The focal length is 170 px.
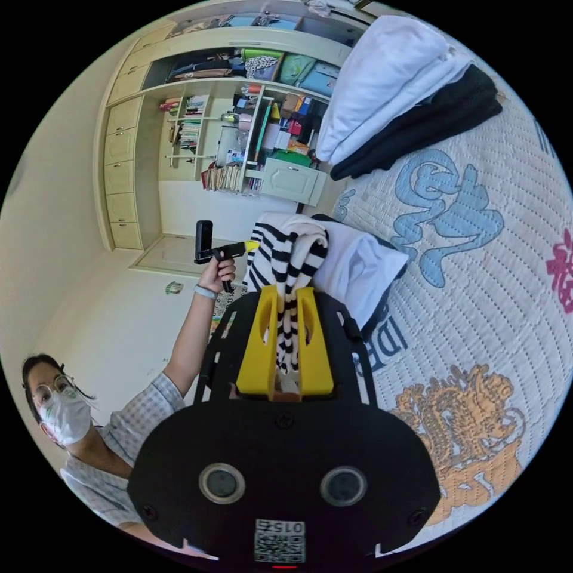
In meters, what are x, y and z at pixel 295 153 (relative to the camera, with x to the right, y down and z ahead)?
(0.103, -1.509, 1.482)

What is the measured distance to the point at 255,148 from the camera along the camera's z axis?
1404 mm

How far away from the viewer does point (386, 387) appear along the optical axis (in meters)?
0.12

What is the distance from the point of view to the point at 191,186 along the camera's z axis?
1.83 m

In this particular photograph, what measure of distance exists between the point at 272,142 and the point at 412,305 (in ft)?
6.96

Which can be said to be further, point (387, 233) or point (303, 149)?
point (303, 149)

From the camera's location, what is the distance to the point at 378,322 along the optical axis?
154mm

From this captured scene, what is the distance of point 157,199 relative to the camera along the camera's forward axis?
1.84m

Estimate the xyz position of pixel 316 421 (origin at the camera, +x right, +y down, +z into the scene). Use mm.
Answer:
(10, 42, 44)

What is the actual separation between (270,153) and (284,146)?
0.18 m

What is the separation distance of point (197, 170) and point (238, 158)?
2.115ft

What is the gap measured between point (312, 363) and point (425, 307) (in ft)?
0.35

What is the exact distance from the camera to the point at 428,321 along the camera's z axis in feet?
0.33

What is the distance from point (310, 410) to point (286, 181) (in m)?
1.98

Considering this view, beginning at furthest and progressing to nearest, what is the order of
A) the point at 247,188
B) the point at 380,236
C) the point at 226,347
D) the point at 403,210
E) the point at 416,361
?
the point at 247,188 > the point at 380,236 > the point at 403,210 > the point at 416,361 > the point at 226,347

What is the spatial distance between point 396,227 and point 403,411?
17.0 cm

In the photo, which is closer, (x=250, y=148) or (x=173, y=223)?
(x=250, y=148)

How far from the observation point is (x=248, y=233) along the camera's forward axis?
7.997 feet

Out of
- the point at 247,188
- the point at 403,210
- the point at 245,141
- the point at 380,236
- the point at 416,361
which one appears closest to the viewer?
the point at 416,361

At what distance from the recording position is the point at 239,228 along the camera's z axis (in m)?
2.35

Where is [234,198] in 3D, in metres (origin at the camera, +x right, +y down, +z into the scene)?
(-0.705, -1.260, 2.024)

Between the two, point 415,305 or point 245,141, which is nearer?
point 415,305

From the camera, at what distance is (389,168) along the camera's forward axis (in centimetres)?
14.6
